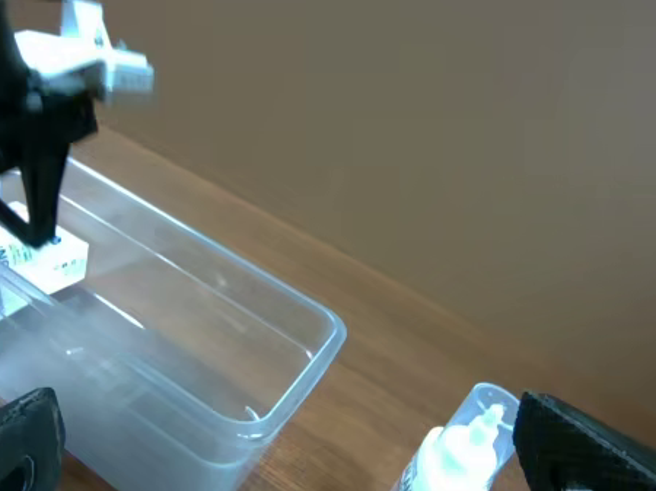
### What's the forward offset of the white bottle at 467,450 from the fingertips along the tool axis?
3.5 inches.

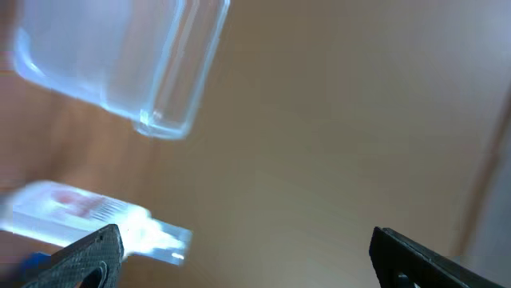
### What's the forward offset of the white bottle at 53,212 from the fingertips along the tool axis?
3.4 inches.

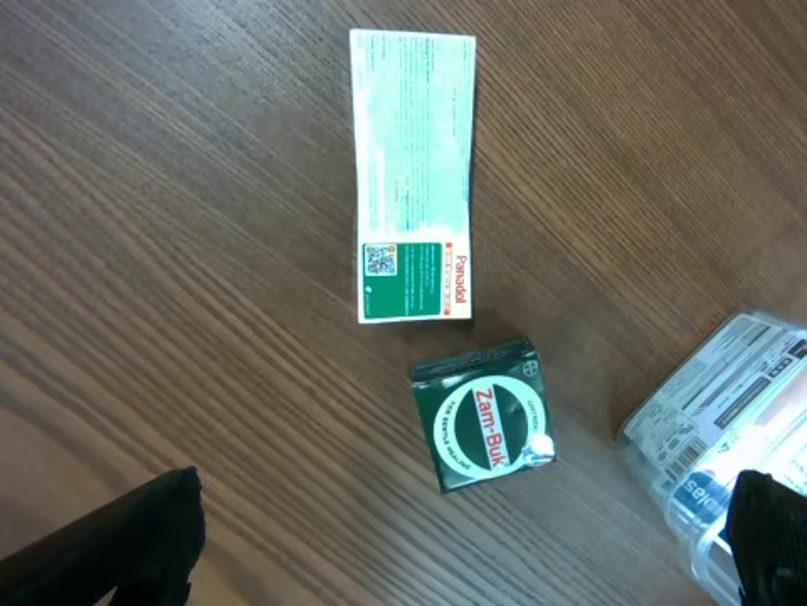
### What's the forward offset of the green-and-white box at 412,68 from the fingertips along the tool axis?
6.6 inches.

